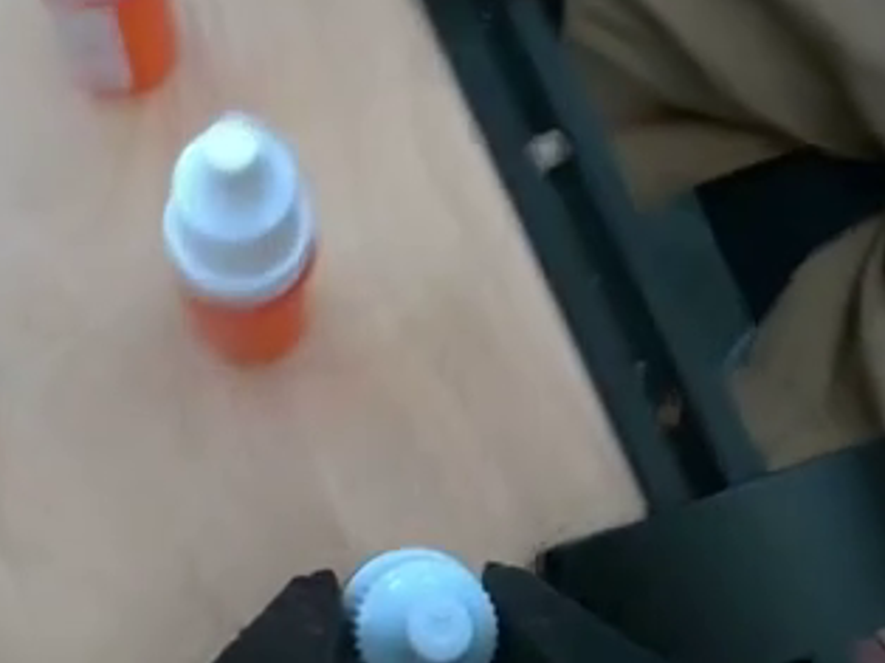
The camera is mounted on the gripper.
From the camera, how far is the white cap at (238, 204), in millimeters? It's about 98 millimeters away.
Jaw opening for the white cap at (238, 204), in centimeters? 1.6 centimeters or so.
